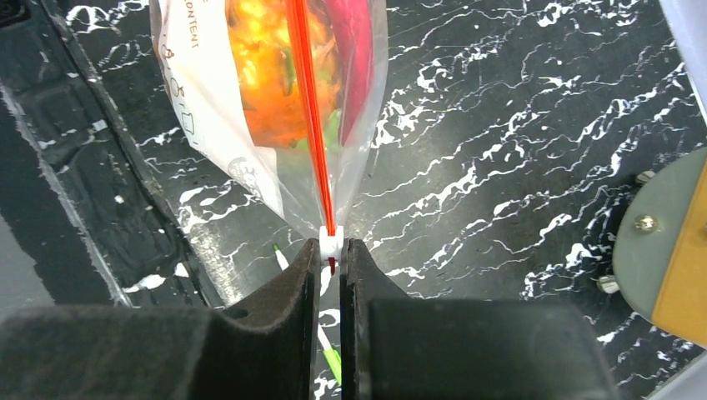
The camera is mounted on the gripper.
From the viewpoint of this photo, the spot at pixel (111, 114) is 0.358 m away.
From the look of it, the spot at pixel (293, 239) is 0.395 m from the camera.
The spot at pixel (599, 160) sits 0.485 m from the camera.
The spot at pixel (197, 237) has a depth from the camera of 0.374 m.
Measured point to point, the spot at pixel (111, 114) and the spot at pixel (599, 57) are 0.599 m apart.
Measured from the camera, the spot at pixel (599, 57) is 0.485 m away.
The estimated depth of the spot at pixel (539, 287) from the camera is 0.465 m.
